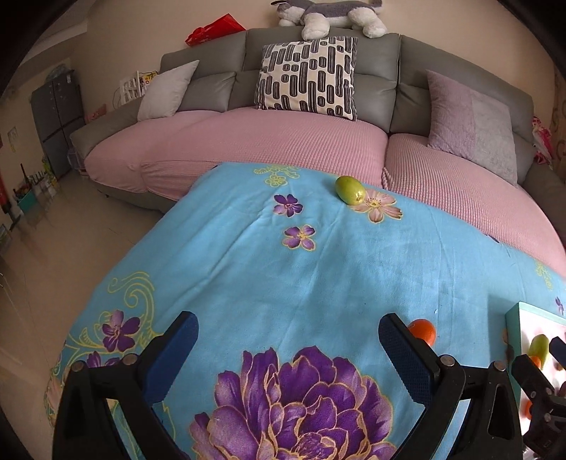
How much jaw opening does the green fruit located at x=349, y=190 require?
around 51 mm
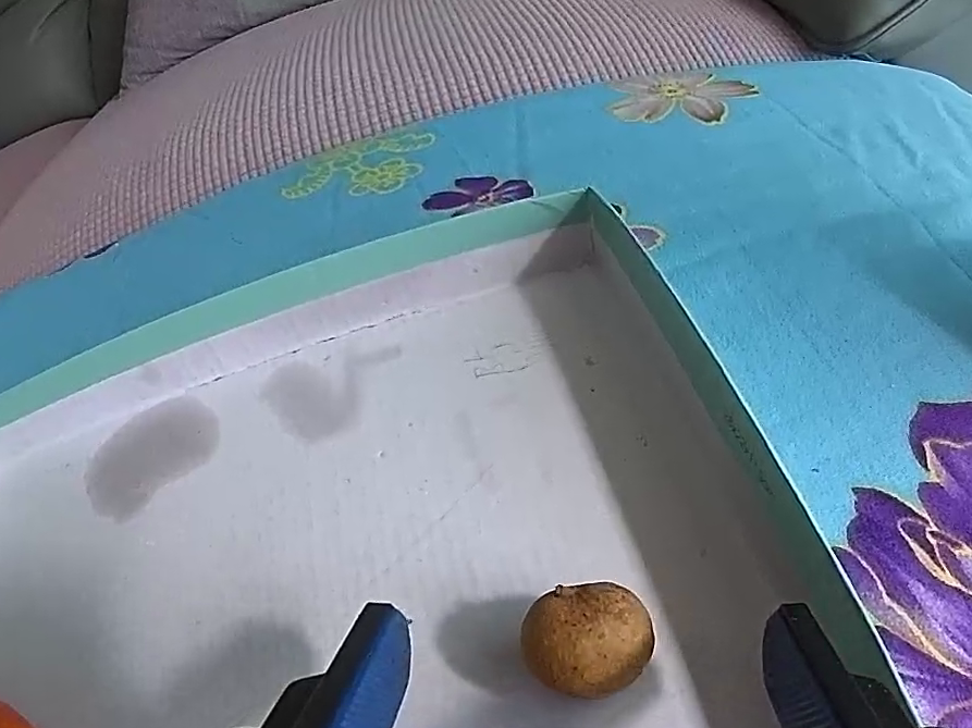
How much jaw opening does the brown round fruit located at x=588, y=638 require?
around 27 mm
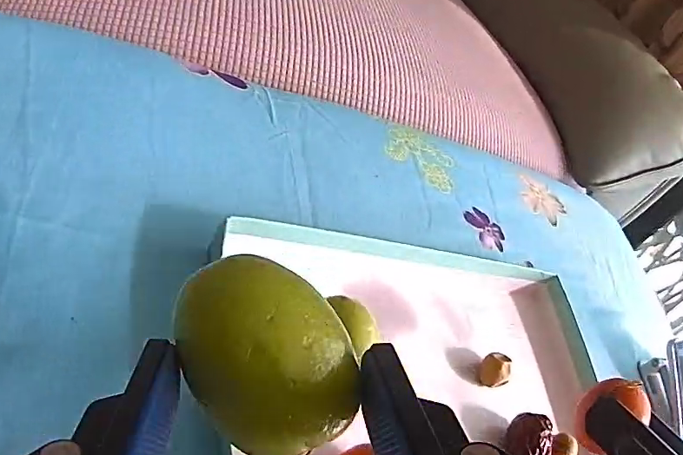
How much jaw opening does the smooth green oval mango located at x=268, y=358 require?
around 48 mm
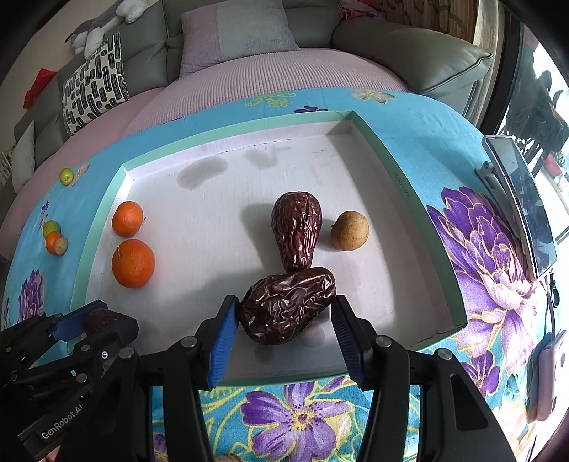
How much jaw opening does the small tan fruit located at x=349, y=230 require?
around 26 mm
